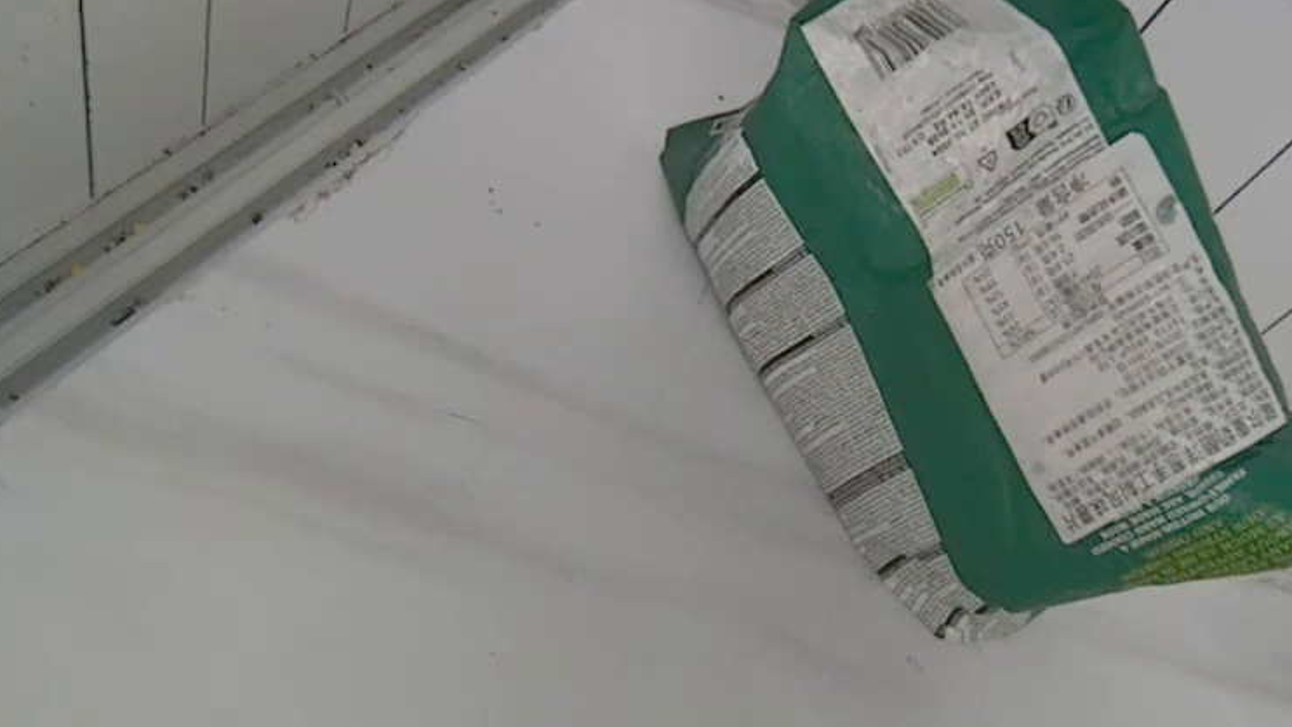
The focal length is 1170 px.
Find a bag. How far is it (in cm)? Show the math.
Pixel: (948, 209)
Opposite edges: (781, 413), (1203, 195)
Apparent span = √((1203 − 781)² + (413 − 195)²) = 475 px
Real span ≈ 14.8 cm
Depth = focal length × real span / apparent span = 1170 × 14.8 / 475 = 36.5 cm
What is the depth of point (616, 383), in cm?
42.4
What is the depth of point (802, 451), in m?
0.424
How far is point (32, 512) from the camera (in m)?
0.335
